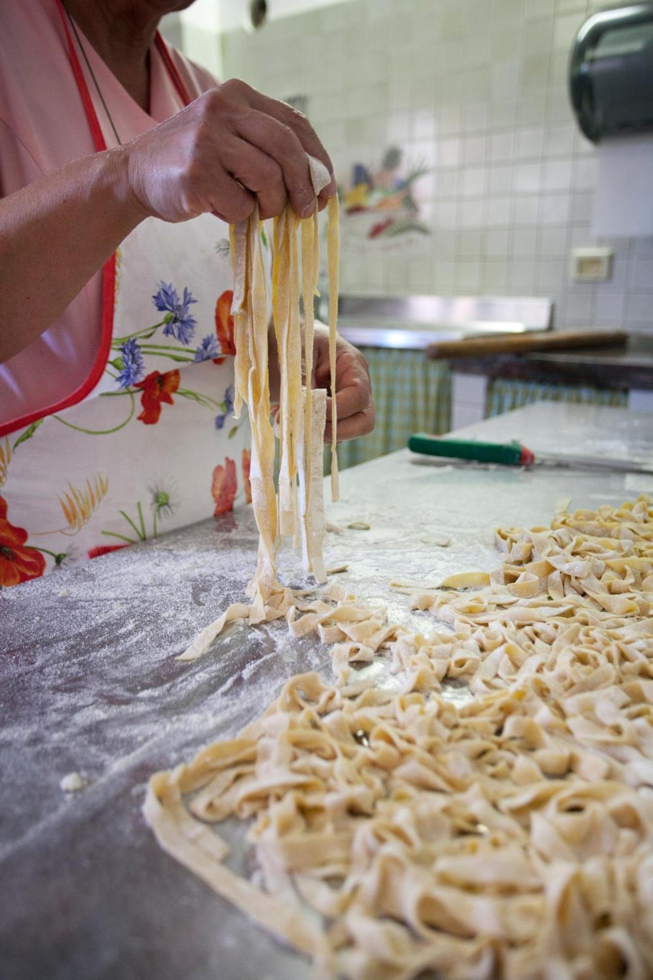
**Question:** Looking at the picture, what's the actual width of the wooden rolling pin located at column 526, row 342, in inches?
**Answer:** 2.1 inches

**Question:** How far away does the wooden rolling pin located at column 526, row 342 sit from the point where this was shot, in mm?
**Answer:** 2984 millimeters

